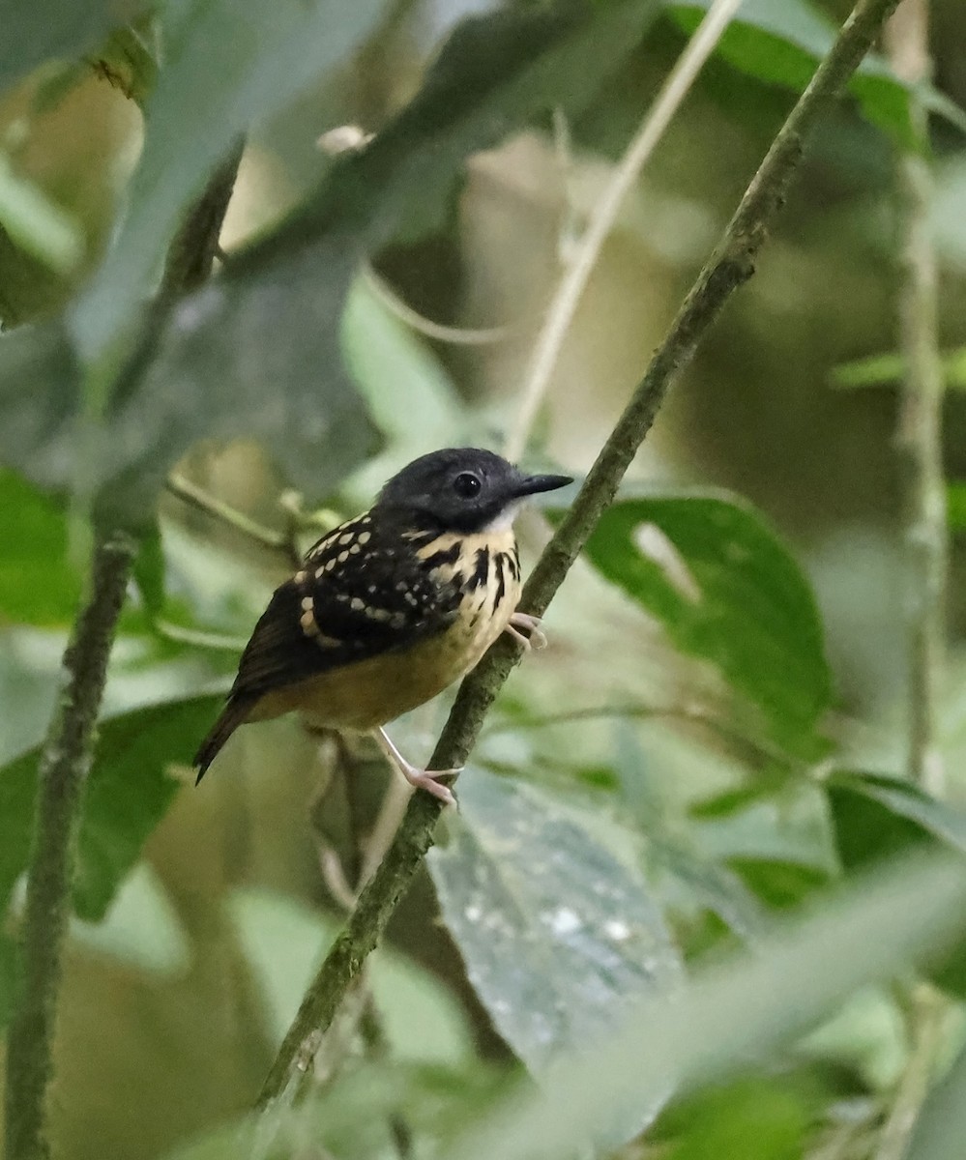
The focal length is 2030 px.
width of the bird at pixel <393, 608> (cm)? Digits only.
4.0

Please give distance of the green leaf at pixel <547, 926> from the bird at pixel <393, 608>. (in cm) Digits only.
7.5

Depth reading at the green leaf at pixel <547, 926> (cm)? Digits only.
38.0

